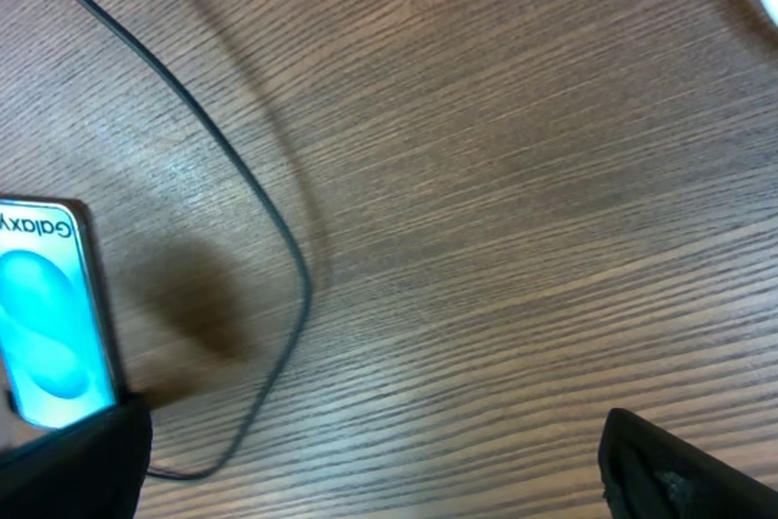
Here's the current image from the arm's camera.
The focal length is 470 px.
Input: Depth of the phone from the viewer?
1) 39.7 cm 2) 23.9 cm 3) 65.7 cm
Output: 2
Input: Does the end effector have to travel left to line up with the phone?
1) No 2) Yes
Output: 2
